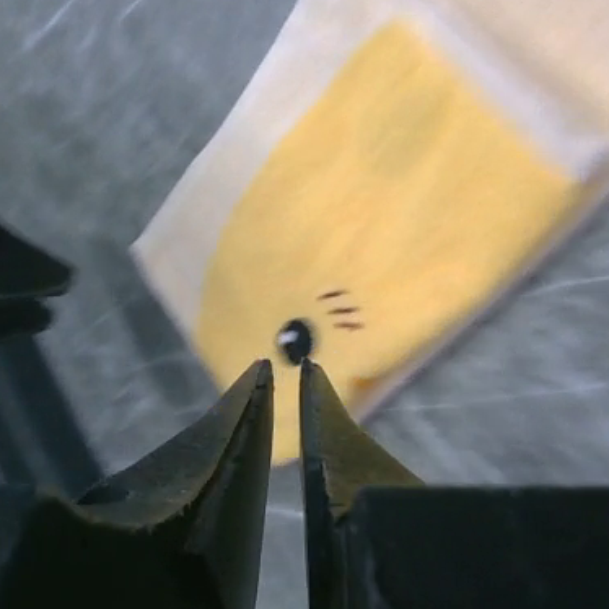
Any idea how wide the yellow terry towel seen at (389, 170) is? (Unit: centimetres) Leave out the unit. 17
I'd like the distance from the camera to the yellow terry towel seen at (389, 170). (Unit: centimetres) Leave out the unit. 22
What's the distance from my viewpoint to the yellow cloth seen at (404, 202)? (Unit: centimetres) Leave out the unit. 22
